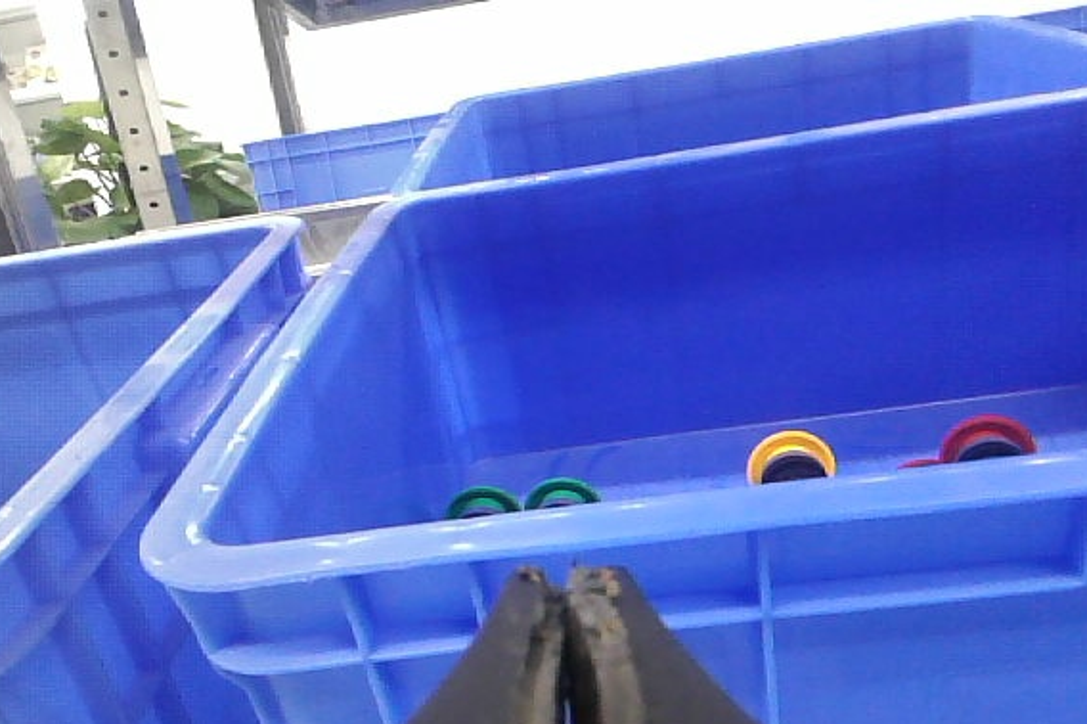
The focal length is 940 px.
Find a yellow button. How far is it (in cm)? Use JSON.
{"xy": [791, 454], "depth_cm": 41.9}
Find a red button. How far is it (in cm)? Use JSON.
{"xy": [986, 433], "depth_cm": 40.7}
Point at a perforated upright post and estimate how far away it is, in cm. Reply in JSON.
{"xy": [136, 108], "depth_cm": 119.3}
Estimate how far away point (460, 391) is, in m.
0.52
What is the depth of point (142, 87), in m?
1.19
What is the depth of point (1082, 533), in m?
0.20
